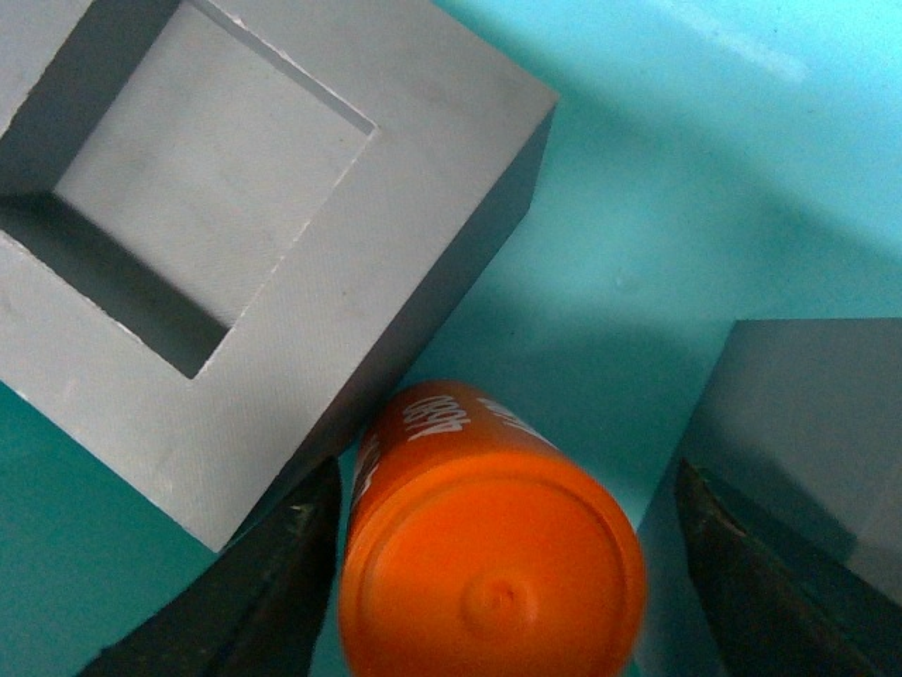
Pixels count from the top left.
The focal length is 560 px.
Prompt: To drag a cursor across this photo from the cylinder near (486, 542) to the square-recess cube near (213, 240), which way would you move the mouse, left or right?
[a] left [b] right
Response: [a] left

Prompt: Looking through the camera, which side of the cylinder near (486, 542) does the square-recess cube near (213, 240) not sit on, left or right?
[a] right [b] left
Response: [a] right

